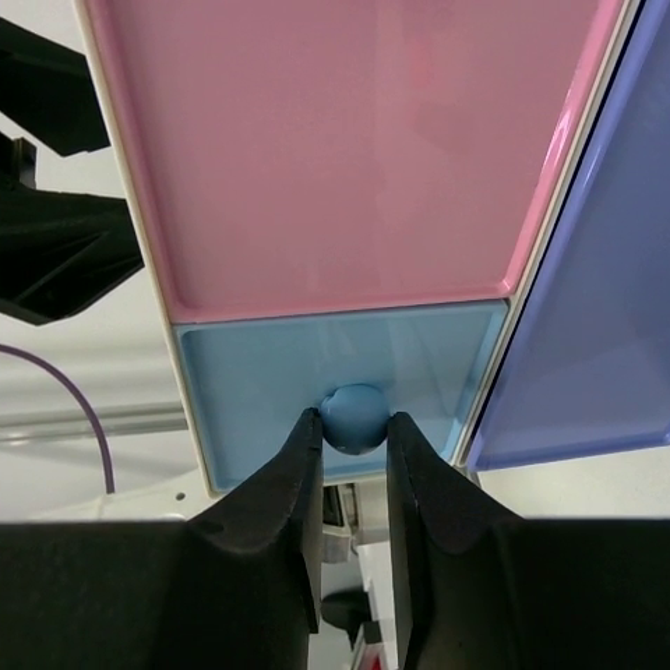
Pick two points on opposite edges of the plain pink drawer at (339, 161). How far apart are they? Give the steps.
True span: about 7.5 cm
Endpoints: (127, 161), (563, 161)
Span in the image = 563 - 127 = 436 px
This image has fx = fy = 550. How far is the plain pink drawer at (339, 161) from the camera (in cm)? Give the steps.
Depth = focal length * true span / span in the image = 550 * 7.5 / 436 = 9.5 cm
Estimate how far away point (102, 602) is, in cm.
3.1
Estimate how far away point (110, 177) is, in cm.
58.2
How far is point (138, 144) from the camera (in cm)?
8.6
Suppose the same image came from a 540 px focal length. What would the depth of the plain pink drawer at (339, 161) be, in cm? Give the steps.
Depth = focal length * true span / span in the image = 540 * 7.5 / 436 = 9.3 cm
